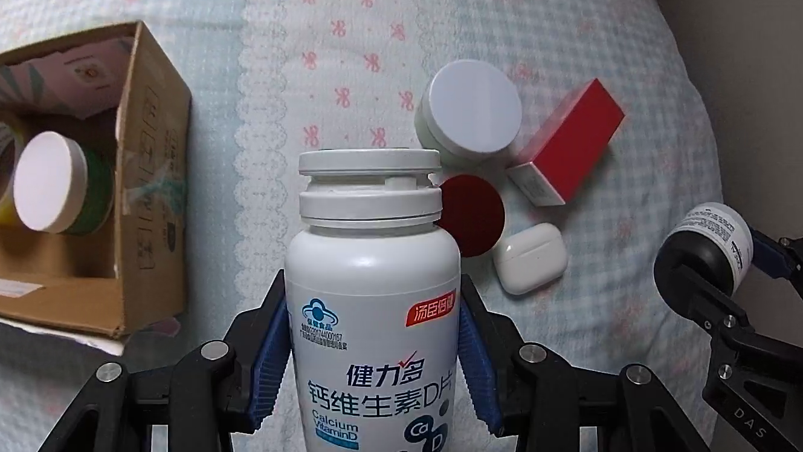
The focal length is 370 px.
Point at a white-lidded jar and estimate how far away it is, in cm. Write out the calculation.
Position in the image: (470, 111)
Edges: (430, 82), (507, 145)
Span in pixels = sqrt((507 - 430)^2 + (145 - 82)^2) = 99 px
True span ≈ 6.6 cm
Distance = focal length * true span / span in pixels = 370 * 6.6 / 99 = 24.7 cm
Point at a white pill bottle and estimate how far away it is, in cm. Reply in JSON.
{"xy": [370, 275], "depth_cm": 8.2}
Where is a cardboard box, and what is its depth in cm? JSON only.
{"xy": [561, 154], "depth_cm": 24.0}
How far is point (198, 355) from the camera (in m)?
0.073
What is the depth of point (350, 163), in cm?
9.1
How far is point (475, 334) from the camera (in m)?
0.088
